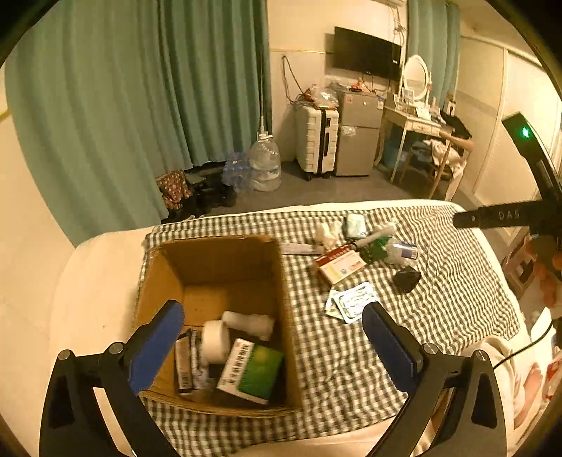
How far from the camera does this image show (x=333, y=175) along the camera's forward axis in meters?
1.866

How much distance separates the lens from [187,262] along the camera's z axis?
1.276ft

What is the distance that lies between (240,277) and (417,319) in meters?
0.399

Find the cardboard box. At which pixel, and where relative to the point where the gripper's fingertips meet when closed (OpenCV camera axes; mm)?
(224, 253), offset (-85, -12, 247)

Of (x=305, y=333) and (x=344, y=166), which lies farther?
(x=344, y=166)

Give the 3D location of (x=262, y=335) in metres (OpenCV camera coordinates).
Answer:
(-0.017, 0.166, 0.353)

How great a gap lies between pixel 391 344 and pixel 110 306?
0.568 meters

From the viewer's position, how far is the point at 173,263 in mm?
385

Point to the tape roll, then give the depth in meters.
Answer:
(215,342), 0.303 meters

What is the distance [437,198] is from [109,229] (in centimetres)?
245.9

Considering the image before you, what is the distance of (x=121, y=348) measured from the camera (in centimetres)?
6.2

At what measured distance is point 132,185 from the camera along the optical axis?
966mm

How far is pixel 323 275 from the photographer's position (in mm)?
441

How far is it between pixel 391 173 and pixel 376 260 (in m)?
1.871

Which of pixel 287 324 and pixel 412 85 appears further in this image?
pixel 412 85

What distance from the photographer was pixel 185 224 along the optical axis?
55.8cm

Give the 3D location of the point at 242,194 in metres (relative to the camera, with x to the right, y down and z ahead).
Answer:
(-0.243, -0.369, 1.685)

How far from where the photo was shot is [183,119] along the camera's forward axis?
163.4 centimetres

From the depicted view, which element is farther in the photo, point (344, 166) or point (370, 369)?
point (344, 166)
